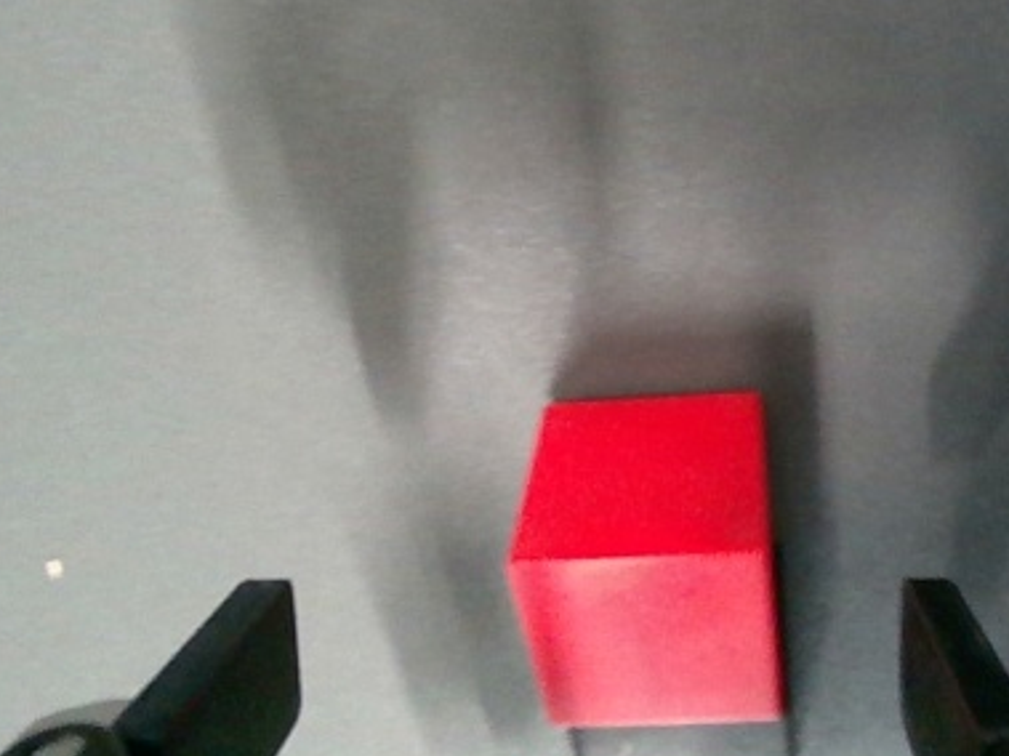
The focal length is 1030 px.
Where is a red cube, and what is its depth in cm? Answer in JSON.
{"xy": [642, 557], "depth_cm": 13.5}
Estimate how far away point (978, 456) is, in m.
0.167
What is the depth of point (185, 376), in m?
0.168
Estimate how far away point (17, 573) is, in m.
0.192
